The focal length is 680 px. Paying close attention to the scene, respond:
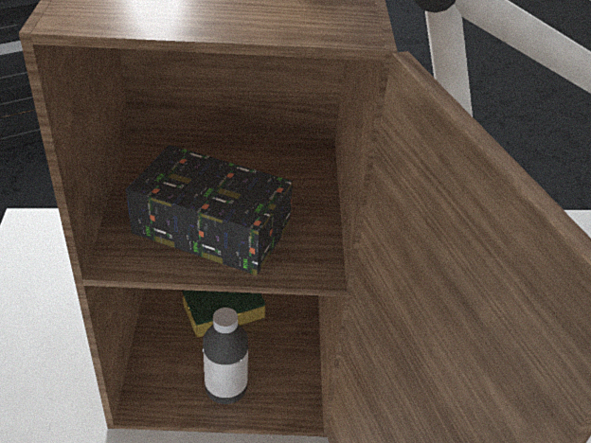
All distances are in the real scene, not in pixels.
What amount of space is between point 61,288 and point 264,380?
1.182 ft

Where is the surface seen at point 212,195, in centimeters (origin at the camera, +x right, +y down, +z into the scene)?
(-8.6, -2.7, 70.3)

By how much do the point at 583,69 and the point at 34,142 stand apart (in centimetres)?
225.2

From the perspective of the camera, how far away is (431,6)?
931 mm

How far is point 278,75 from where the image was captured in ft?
2.737

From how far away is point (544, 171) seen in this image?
2760 millimetres

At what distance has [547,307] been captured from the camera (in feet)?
1.305

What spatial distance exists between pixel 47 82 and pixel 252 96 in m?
0.336

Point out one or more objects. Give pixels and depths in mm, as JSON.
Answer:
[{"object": "bottle", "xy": [225, 358], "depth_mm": 835}, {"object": "box", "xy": [210, 208], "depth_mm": 687}]

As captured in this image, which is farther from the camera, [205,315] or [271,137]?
[205,315]

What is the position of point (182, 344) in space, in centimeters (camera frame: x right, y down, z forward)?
(-16.2, 17.6, 97.1)

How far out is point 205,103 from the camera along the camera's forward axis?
860 millimetres

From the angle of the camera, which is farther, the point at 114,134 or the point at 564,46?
the point at 564,46

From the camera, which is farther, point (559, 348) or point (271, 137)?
point (271, 137)

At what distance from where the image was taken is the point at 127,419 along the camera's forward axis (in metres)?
0.874

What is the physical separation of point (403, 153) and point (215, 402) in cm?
50.9

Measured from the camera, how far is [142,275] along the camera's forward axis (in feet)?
2.291

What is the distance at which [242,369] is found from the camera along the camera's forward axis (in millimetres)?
870
